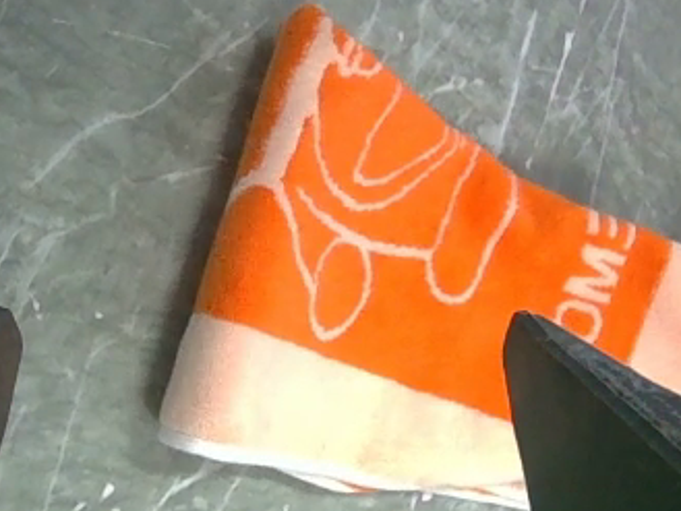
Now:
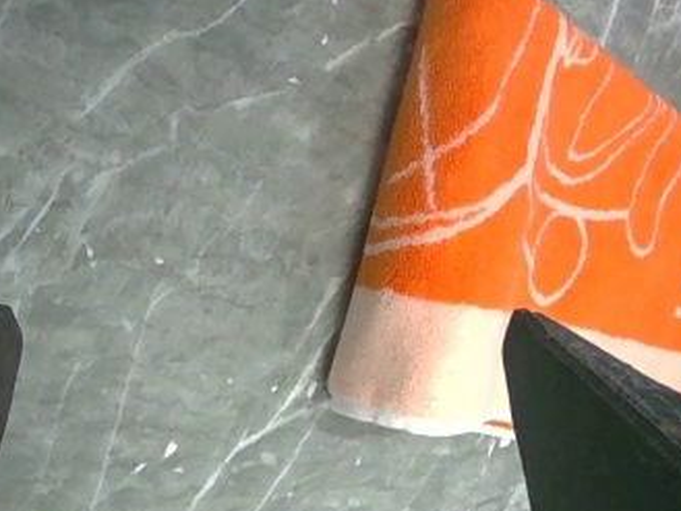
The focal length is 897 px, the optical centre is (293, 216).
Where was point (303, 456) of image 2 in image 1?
[232, 502]
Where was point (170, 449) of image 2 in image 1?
[108, 491]
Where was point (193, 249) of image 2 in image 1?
[130, 305]
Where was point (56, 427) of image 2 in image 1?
[3, 465]
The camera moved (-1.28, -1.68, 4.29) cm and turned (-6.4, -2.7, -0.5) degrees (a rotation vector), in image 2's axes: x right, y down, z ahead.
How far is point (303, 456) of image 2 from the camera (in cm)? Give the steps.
Match in image 1: (232, 502)
Lens distortion: small
Without the rotation = (232, 502) rotated by (6.4, 2.7, 0.5) degrees = (274, 394)
Disparity in y = 394 - 456 = -62 px
Pixels from centre = 394 - 216 = 178 px
Depth = (focal length × move down - pixels from centre × move ahead) / disparity = (897 × (-1.68) - 178 × 4.29) / (-62) = (-1506.96 - 763.62) / (-62) = -2270.58 / (-62) = 36.6 cm
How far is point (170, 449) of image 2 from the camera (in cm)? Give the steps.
Match in image 1: (108, 491)
Lens distortion: small
Without the rotation = (108, 491) rotated by (6.4, 2.7, 0.5) degrees = (154, 381)
Disparity in y = 381 - 449 = -68 px
Pixels from centre = 381 - 216 = 165 px
Depth = (focal length × move down - pixels from centre × move ahead) / disparity = (897 × (-1.68) - 165 × 4.29) / (-68) = (-1506.96 - 707.85) / (-68) = -2214.81 / (-68) = 32.6 cm
